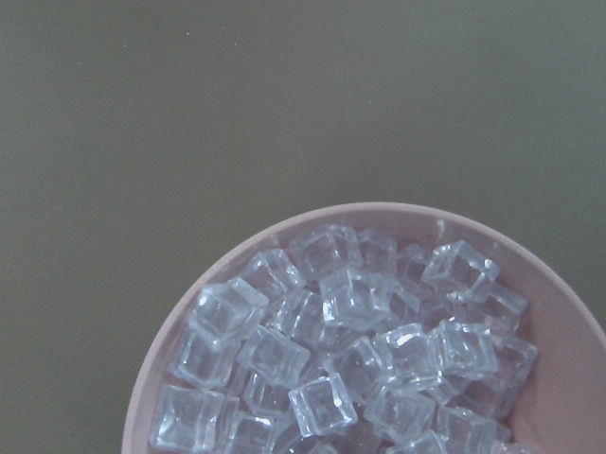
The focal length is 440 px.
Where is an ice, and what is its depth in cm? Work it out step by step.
Location: (323, 407)
Edges: (311, 381), (332, 433)
Apparent size = sqrt((332 - 311)**2 + (433 - 381)**2) = 56 px
Real size ~ 2.4 cm
Distance from the camera = focal length * real size / apparent size = 440 * 2.4 / 56 = 18.9 cm
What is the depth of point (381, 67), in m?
0.30
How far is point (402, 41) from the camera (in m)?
0.30
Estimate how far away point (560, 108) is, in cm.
29.4
